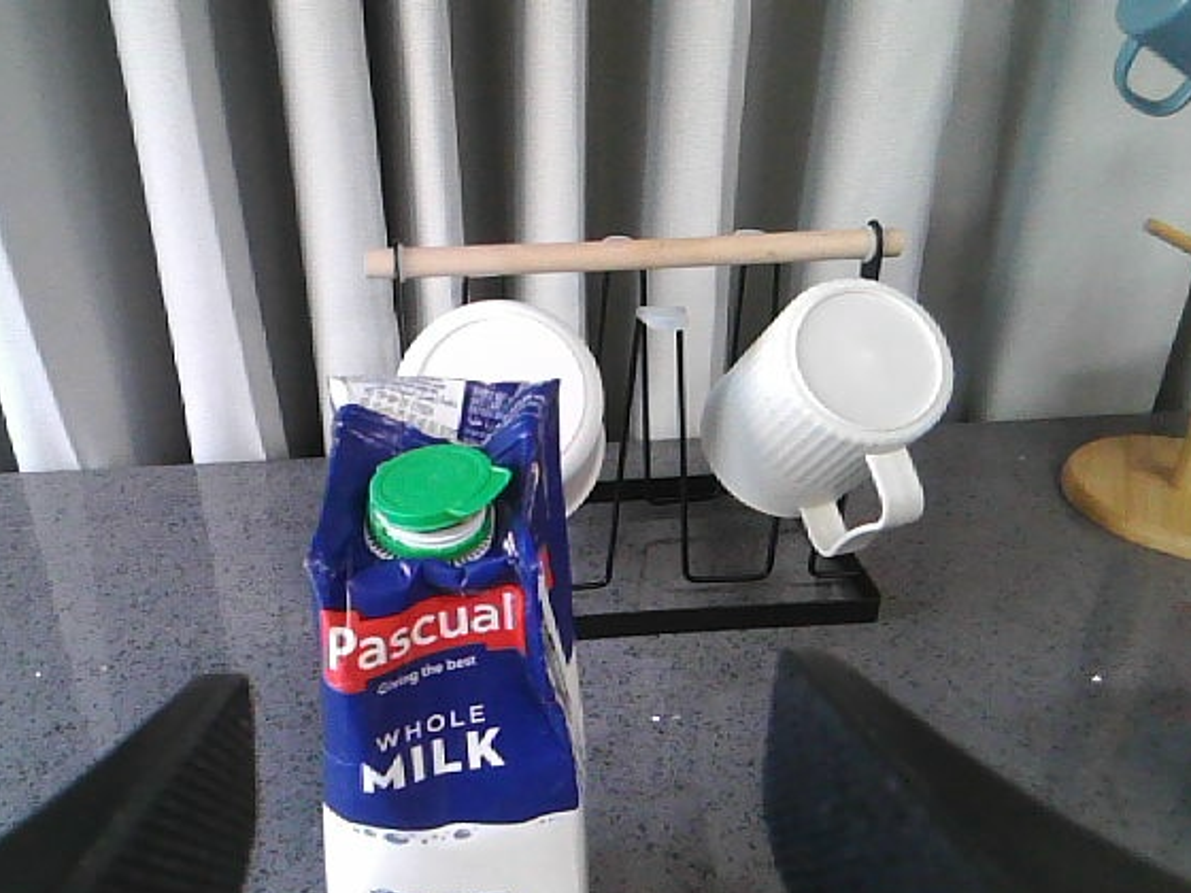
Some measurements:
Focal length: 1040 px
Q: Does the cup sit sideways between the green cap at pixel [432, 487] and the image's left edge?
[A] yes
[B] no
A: B
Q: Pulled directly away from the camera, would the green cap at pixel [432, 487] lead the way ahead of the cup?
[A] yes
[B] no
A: B
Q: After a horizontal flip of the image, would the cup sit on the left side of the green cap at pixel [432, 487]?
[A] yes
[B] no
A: A
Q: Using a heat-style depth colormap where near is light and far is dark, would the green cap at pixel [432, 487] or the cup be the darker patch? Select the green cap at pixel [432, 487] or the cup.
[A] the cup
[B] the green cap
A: A
